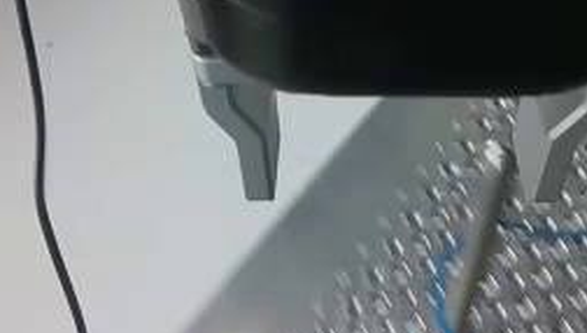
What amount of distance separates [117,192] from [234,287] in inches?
3.58

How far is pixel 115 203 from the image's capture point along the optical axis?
15.72 inches

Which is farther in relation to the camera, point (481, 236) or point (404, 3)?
point (481, 236)

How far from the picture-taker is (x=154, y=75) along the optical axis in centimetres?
45.2

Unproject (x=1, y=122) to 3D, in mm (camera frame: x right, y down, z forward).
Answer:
(-175, -27, 441)

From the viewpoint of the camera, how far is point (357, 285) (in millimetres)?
360

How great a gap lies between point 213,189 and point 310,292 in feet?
0.277

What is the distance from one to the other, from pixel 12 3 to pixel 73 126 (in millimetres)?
129

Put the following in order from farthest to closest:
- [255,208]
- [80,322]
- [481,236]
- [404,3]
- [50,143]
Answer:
[50,143], [255,208], [80,322], [481,236], [404,3]

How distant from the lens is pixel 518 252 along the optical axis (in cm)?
36.5

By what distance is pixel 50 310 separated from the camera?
366 millimetres

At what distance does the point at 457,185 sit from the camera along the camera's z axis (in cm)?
39.2

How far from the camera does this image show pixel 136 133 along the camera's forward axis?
1.399 ft

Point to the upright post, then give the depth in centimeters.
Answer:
(478, 229), 24.2 centimeters

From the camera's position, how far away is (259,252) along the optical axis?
14.74 inches

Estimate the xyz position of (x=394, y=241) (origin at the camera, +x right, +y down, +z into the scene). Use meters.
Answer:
(0.054, 0.040, 0.374)

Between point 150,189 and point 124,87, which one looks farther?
point 124,87
